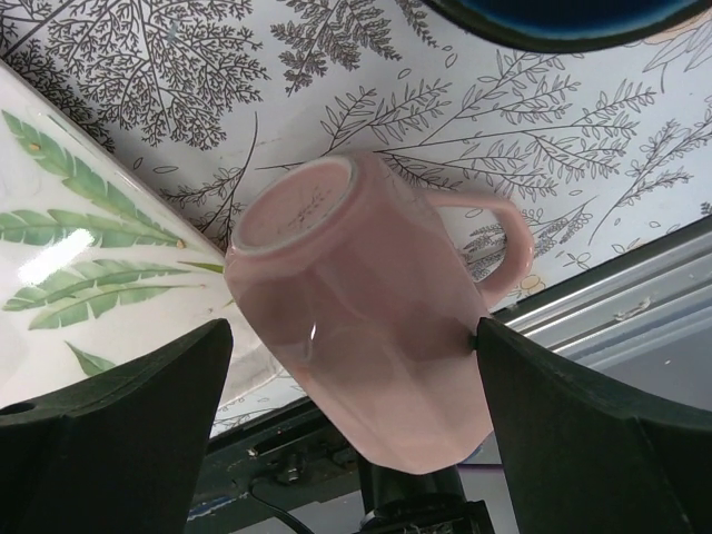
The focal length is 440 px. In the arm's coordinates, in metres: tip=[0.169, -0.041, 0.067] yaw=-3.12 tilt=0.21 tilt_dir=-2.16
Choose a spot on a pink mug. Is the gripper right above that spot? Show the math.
Pink mug: pixel (347, 275)
Where the gripper would land: (352, 328)
Error right in the picture ~ -0.001 m
Error up in the picture ~ 0.029 m
Picture right, in the arm's axes = (cos(yaw), sin(yaw)) = (cos(-3.12), sin(-3.12)) = (-1.000, -0.022)
Picture up, in the arm's axes = (-sin(yaw), cos(yaw)) = (0.022, -1.000)
Move = error right * picture right + error up * picture up = -0.001 * (-1.000, -0.022) + 0.029 * (0.022, -1.000) = (0.002, -0.029) m
Target = tip + move = (0.169, -0.041) + (0.002, -0.029) = (0.171, -0.070) m
Distance to move = sqrt(0.002**2 + (-0.029)**2) = 0.029 m
Lined up (within 0.02 m)? 0.029 >= 0.02, so no
